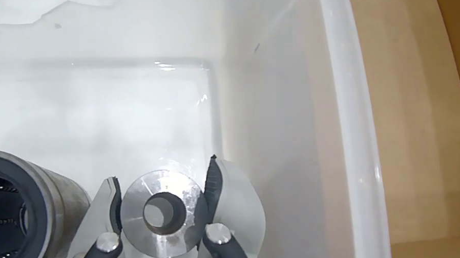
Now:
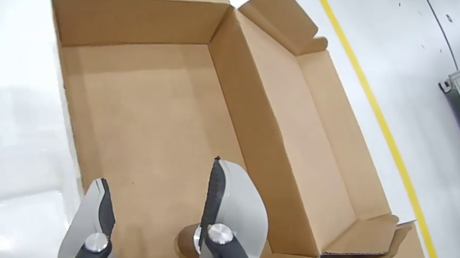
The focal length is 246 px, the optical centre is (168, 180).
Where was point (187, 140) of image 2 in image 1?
[388, 39]
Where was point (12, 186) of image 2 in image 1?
[144, 49]
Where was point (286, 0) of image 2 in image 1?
out of view
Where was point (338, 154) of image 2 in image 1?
out of view
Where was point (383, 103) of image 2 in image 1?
out of view
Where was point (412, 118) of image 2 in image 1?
out of view
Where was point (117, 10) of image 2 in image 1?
out of view
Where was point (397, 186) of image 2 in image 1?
out of view
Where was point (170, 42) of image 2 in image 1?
out of view
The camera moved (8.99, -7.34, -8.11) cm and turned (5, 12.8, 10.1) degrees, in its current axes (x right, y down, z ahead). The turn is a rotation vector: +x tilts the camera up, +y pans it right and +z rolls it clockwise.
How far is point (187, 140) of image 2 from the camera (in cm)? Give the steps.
Match in image 1: (388, 39)
Lens distortion: too large to triangulate
Depth ≈ 30.8 cm
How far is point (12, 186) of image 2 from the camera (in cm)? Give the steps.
Match in image 1: (144, 49)
Lens distortion: small
Corrected for the turn = (144, 49) rotated by (-5, -12.8, -10.1) degrees = (67, 80)
Parallax in y = 80 - 186 = -106 px
Pixels from centre = 80 - 180 = -100 px
Depth = (focal length × move down - pixels from centre × move ahead) / parallax = (246 × (-7.34) - (-100) × (-8.11)) / (-106) = (-1805.64 - 811) / (-106) = -2616.64 / (-106) = 24.7 cm
